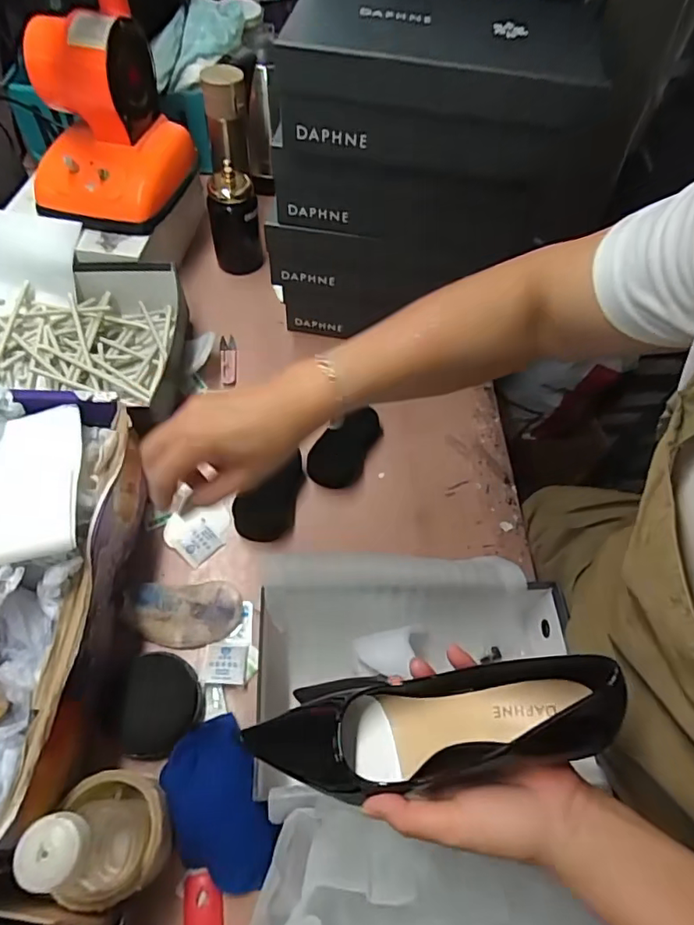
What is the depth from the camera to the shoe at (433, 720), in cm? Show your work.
Opposite edges: (254, 757), (627, 696)
Real size parallel to the image plane ≈ 24.7 cm
Size in the image = √((627 − 254)² + (757 − 696)²) = 378 px
Focal length ≈ 540 px
Distance = focal length × real size / size in the image = 540 × 24.7 / 378 = 35.3 cm
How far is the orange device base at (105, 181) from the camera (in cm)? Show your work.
Opposite edges: (35, 171), (197, 171)
Real size parallel to the image plane ≈ 23.6 cm
Size in the image = 197 − 35 = 162 px
Distance = focal length × real size / size in the image = 540 × 23.6 / 162 = 78.7 cm
